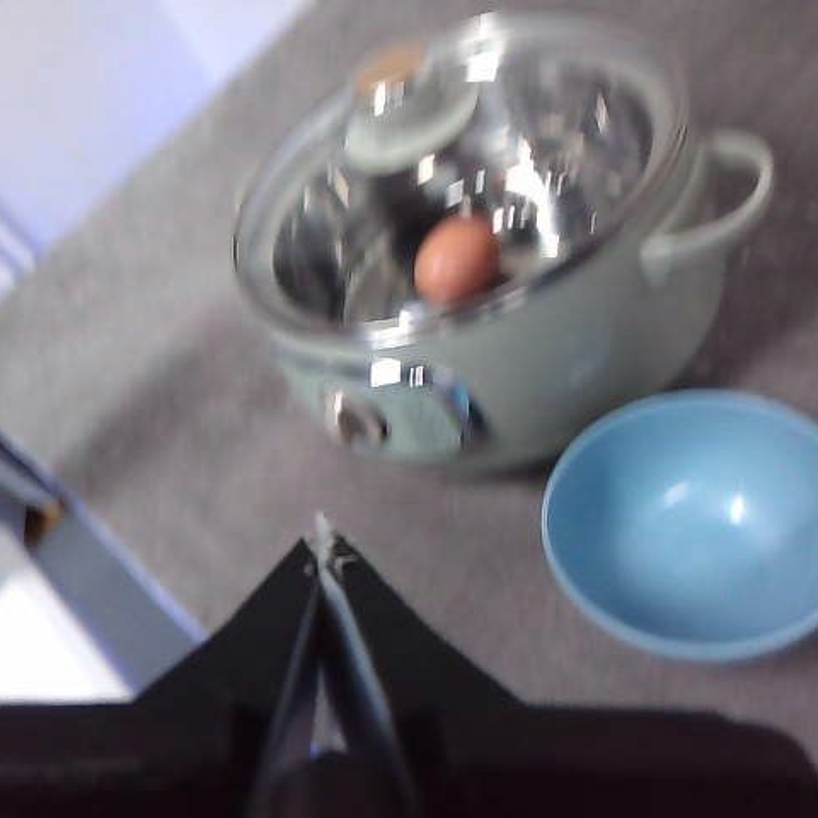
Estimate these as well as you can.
In this picture, the pot at (532, 341) is left of the gripper or right?

Right, as far as I can tell.

Given the gripper's current pointing direction, how far ahead of the fingertips is the pot at (532, 341)?

About 20 cm.

teleop check: sideways distance from claw to the bowl at (702, 520)?

17 cm to the right.

